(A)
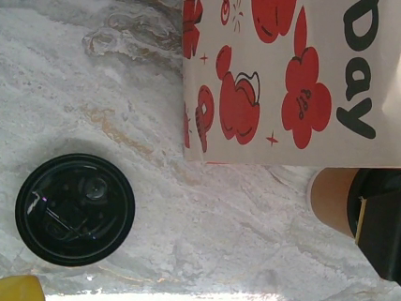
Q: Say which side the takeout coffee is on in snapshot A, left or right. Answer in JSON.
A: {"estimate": "right"}
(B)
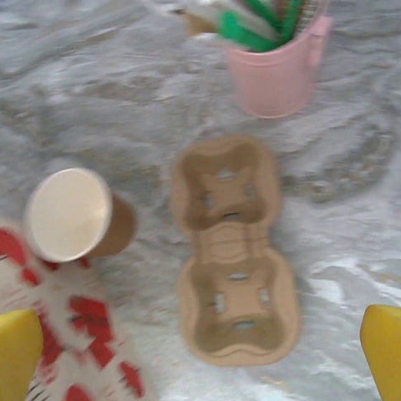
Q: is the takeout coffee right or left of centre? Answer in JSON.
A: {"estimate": "left"}
